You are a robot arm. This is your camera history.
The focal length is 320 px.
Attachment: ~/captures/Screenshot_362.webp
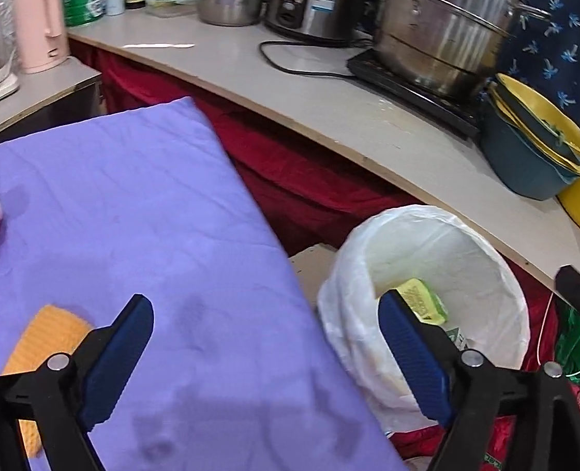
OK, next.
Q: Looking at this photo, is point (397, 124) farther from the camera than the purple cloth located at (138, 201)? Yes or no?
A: yes
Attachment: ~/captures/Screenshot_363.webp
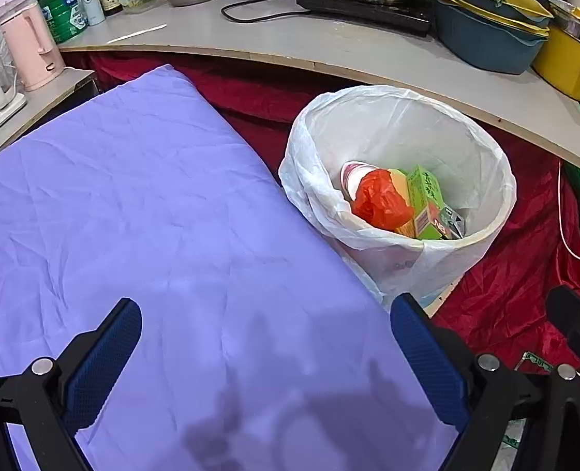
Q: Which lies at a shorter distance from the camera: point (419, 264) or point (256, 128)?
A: point (419, 264)
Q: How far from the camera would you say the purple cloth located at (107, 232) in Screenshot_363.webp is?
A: 11.6 in
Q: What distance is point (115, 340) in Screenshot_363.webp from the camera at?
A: 3.5 in
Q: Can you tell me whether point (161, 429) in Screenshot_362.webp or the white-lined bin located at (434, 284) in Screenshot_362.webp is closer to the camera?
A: point (161, 429) in Screenshot_362.webp
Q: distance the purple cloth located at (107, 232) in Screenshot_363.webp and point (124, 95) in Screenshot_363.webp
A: 11.7 in
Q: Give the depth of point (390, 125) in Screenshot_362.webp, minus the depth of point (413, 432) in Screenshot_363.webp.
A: 11.0 in
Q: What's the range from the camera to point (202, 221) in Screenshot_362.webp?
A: 13.0 in
